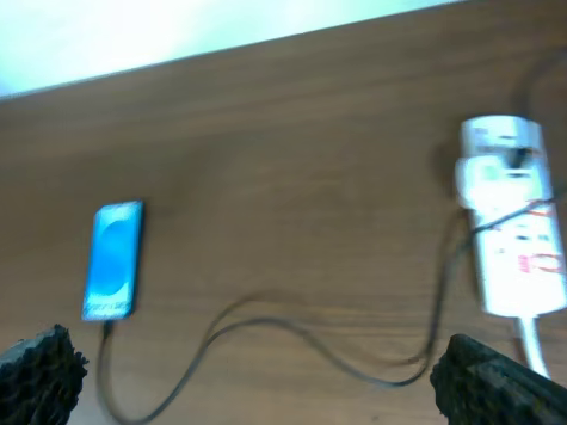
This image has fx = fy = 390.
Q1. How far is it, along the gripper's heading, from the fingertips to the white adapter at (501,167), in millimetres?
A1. 278 millimetres or so.

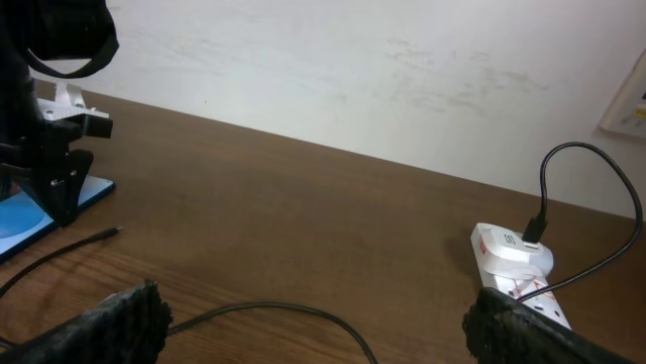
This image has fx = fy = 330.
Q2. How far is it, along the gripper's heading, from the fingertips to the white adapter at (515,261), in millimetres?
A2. 196 millimetres or so.

